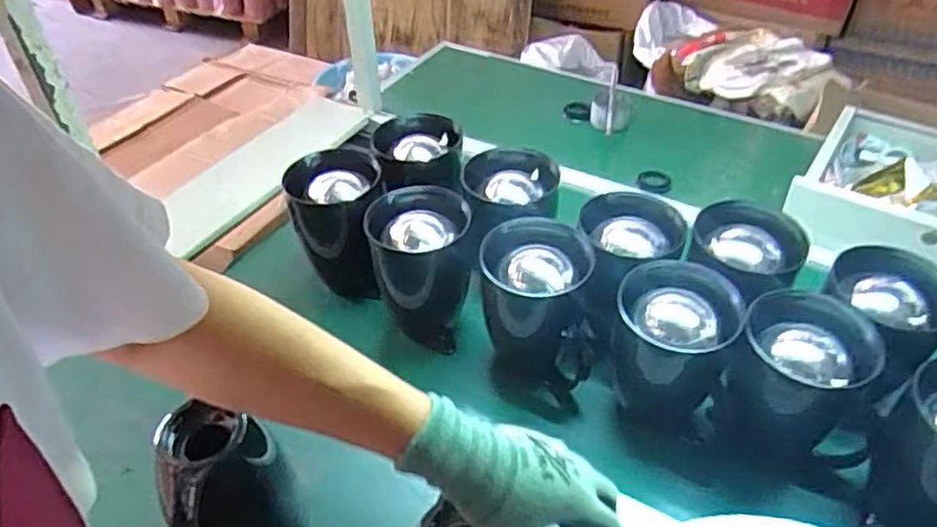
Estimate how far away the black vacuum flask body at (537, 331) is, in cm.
86.5
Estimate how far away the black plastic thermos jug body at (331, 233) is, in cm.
98.4
